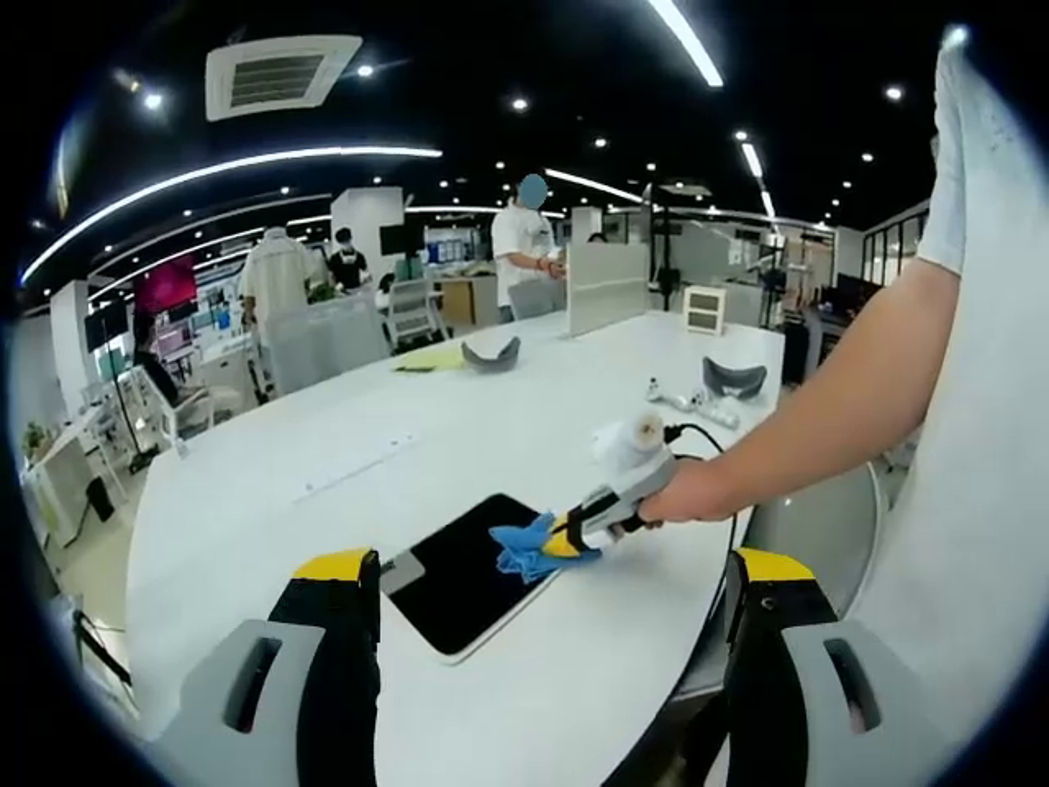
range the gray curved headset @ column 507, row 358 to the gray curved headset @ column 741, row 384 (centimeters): 67.0
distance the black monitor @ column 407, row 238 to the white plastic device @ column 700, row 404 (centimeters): 414.6
